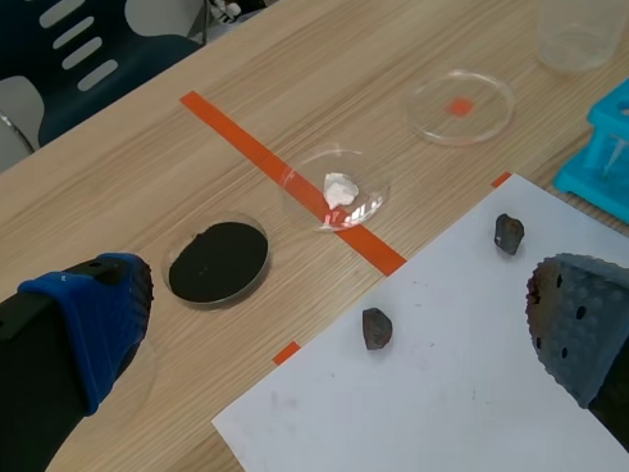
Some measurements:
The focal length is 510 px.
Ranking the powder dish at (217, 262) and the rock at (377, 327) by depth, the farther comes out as the powder dish.
